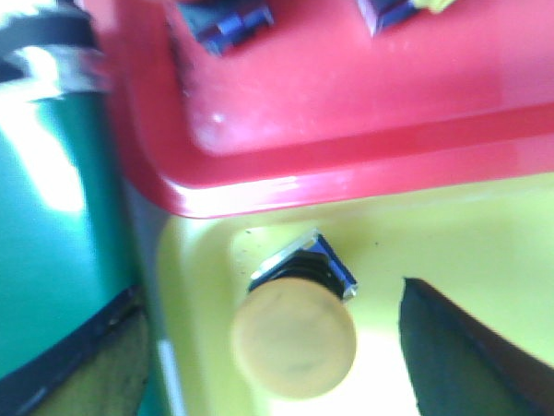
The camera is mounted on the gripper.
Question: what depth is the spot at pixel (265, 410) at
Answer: 0.223 meters

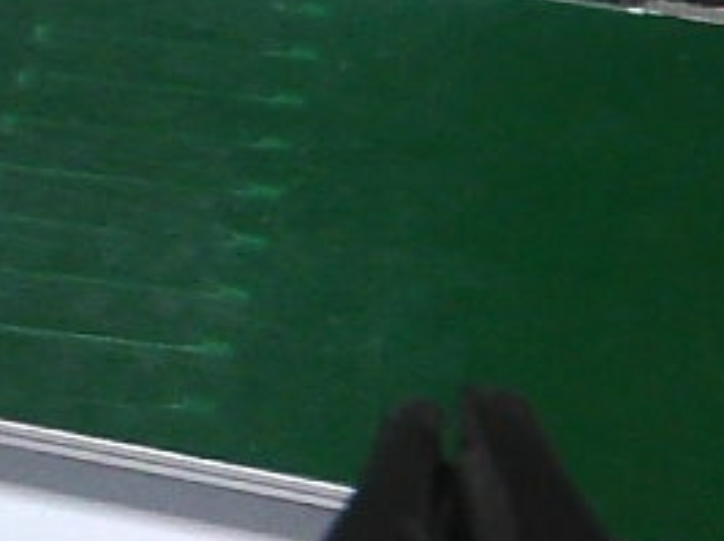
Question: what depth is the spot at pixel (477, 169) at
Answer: 0.351 meters

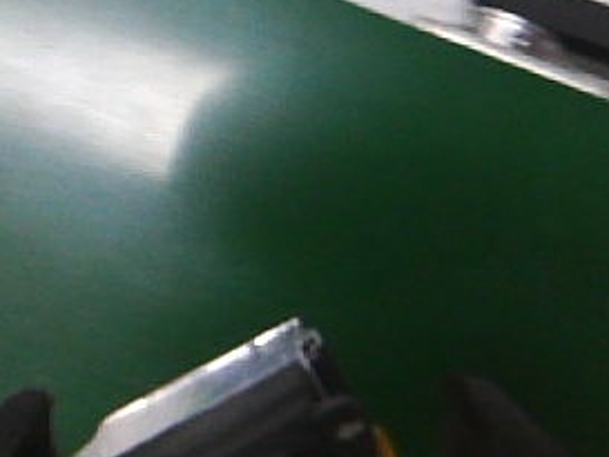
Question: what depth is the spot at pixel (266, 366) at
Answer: 0.118 meters

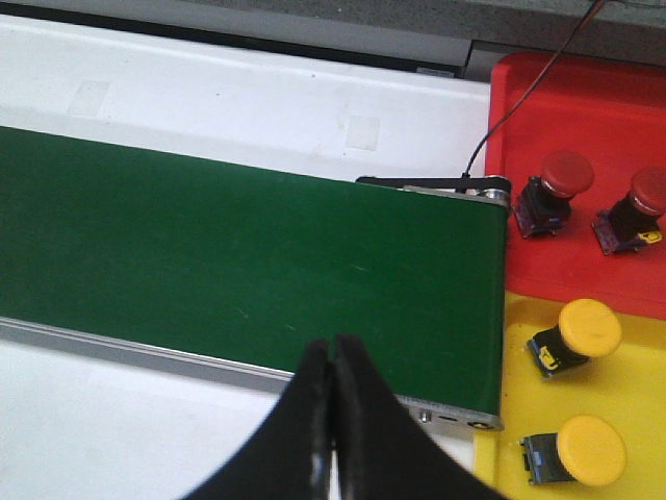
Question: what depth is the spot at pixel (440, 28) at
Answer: 0.473 meters

